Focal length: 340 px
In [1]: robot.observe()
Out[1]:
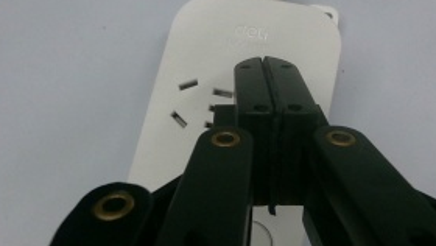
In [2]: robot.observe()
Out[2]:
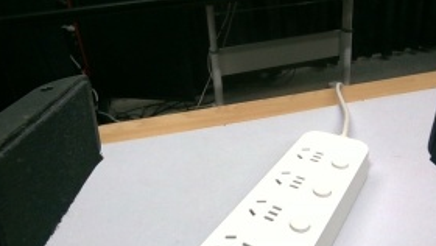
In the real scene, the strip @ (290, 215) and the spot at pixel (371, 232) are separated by 0.073 m, point to point.
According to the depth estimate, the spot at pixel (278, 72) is 2.572 m from the camera.
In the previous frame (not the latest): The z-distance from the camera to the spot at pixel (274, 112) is 0.082 m.
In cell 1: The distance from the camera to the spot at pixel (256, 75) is 0.101 m.
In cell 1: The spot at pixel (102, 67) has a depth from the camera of 0.183 m.
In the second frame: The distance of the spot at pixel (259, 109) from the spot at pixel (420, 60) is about 2.567 m.
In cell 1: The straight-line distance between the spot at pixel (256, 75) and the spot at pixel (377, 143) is 0.075 m.
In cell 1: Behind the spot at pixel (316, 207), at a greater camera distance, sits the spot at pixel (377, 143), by 0.067 m.
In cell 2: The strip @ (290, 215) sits 0.260 m from the camera.
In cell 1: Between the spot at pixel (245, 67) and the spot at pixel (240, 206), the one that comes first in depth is the spot at pixel (240, 206).
